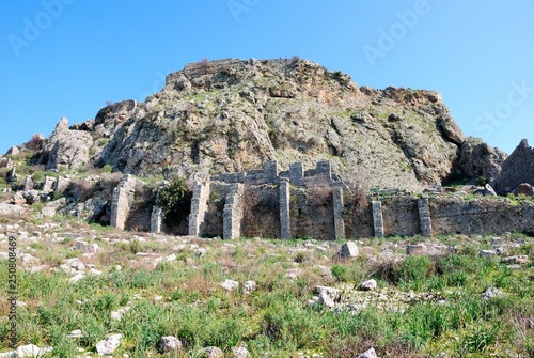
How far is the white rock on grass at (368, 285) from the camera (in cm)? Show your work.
Edges: (359, 287), (377, 283)
Physical size ≈ 33.8 cm
Apparent size = √((377 − 359)² + (287 − 283)²) = 18 px
Focal length ≈ 370 px
Distance from the camera = focal length × physical size ÷ apparent size = 370 × 33.8 ÷ 18 = 694.8 cm
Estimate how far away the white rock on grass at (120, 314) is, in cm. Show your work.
Edges: (110, 316), (130, 308)
Physical size ≈ 31.3 cm
Apparent size = √((130 − 110)² + (316 − 308)²) = 22 px
Distance from the camera = focal length × physical size ÷ apparent size = 370 × 31.3 ÷ 22 = 526.4 cm
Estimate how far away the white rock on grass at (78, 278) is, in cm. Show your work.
Edges: (70, 282), (84, 273)
Physical size ≈ 31.0 cm
Apparent size = √((84 − 70)² + (282 − 273)²) = 17 px
Distance from the camera = focal length × physical size ÷ apparent size = 370 × 31.0 ÷ 17 = 674.7 cm
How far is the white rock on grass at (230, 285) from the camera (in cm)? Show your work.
Edges: (220, 283), (238, 287)
Physical size ≈ 34.3 cm
Apparent size = √((238 − 220)² + (287 − 283)²) = 18 px
Distance from the camera = focal length × physical size ÷ apparent size = 370 × 34.3 ÷ 18 = 705.1 cm
